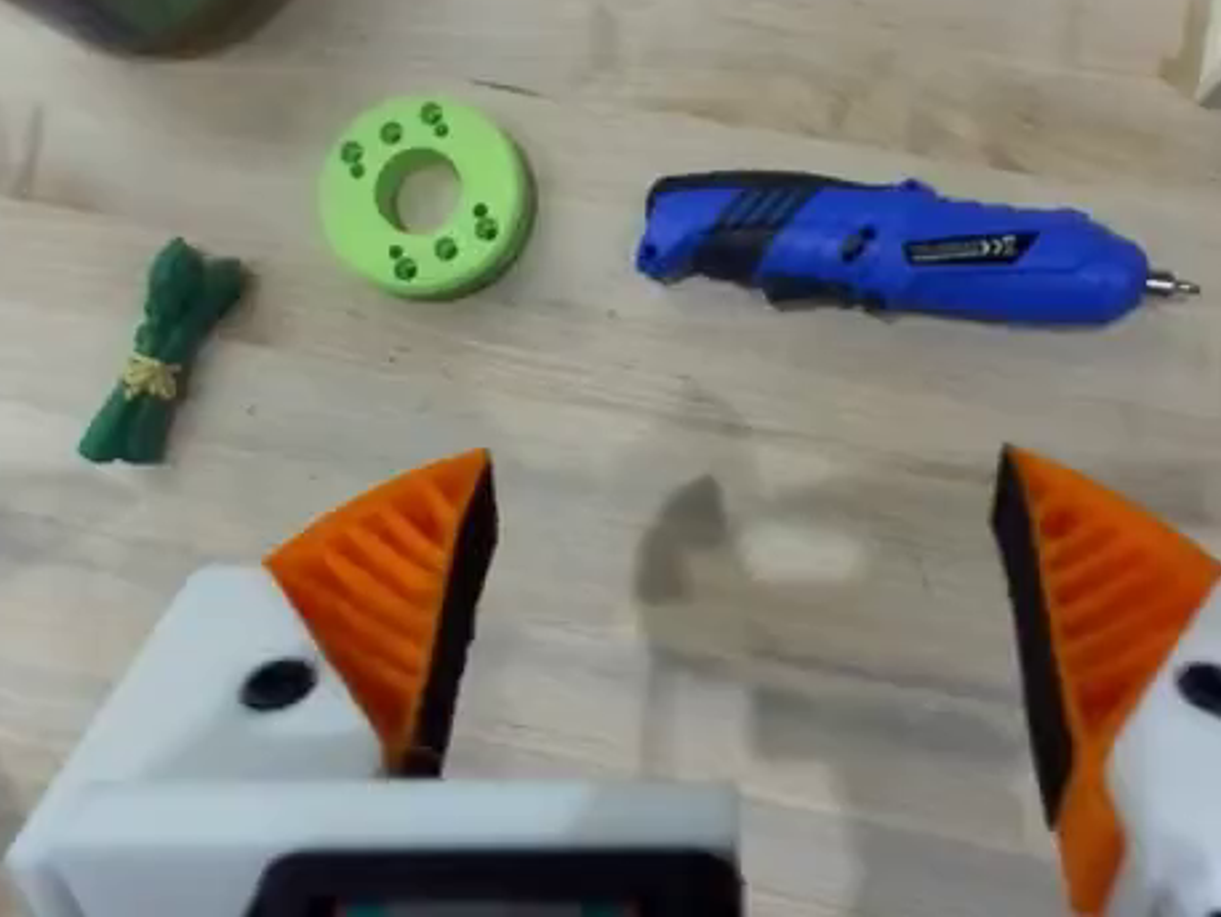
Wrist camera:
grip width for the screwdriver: 0.051 meters
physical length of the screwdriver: 0.201 meters
